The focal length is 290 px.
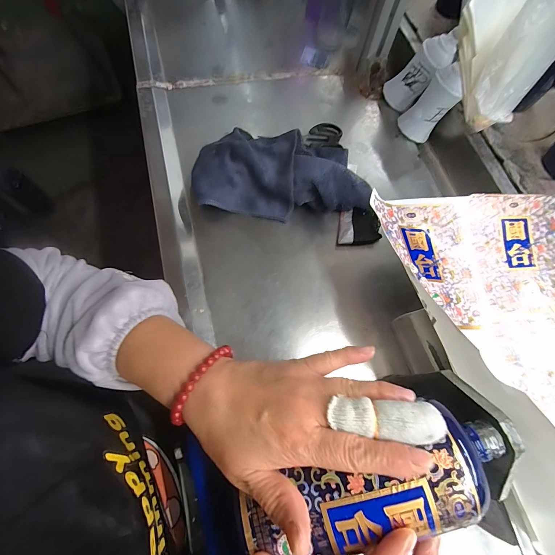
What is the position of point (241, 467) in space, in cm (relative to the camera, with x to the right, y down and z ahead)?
(-2.3, 12.0, 18.3)

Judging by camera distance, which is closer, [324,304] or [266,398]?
[266,398]

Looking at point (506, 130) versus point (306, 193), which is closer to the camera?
point (306, 193)

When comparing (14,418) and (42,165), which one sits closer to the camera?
(14,418)

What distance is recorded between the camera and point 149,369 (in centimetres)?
22.2

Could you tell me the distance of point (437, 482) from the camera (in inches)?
7.05

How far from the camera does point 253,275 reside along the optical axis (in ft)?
1.20

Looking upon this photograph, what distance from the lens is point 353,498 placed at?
0.599 ft

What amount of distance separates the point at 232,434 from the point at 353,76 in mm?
603

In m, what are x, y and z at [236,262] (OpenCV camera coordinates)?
(-0.052, -0.020, 0.370)

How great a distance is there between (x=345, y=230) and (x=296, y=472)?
296 mm

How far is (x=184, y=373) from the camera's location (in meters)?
0.21

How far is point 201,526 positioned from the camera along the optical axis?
256 millimetres

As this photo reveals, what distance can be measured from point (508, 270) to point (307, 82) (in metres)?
0.45

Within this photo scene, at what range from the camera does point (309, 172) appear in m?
0.37

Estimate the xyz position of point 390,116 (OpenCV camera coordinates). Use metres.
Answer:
(0.200, -0.283, 0.515)

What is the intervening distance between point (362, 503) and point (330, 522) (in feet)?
0.08

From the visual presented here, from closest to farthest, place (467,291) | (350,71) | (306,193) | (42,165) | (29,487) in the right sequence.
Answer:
(29,487)
(467,291)
(306,193)
(350,71)
(42,165)

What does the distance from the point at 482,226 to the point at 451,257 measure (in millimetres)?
62

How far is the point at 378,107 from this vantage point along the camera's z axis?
519 mm

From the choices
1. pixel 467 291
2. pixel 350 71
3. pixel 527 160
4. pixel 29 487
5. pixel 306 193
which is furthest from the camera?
pixel 350 71

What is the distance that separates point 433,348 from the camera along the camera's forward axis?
1.013ft

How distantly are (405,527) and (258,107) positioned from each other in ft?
1.81
